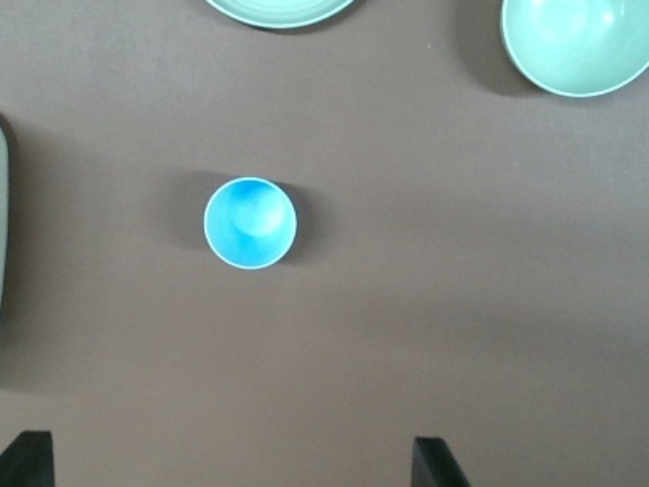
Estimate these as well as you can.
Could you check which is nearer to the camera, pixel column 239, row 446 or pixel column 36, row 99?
pixel column 36, row 99
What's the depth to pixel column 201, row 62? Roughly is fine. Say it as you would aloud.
five hundred fifty-two millimetres
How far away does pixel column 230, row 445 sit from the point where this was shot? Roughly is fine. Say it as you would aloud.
six hundred thirty-five millimetres
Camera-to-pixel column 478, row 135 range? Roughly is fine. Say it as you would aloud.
five hundred seventy-six millimetres
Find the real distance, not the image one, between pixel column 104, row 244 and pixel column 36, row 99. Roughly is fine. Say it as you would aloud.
one hundred fifty-one millimetres
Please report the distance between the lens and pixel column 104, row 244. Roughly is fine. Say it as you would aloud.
five hundred eighty-four millimetres
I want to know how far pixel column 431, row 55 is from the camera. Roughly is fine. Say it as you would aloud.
five hundred fifty-nine millimetres
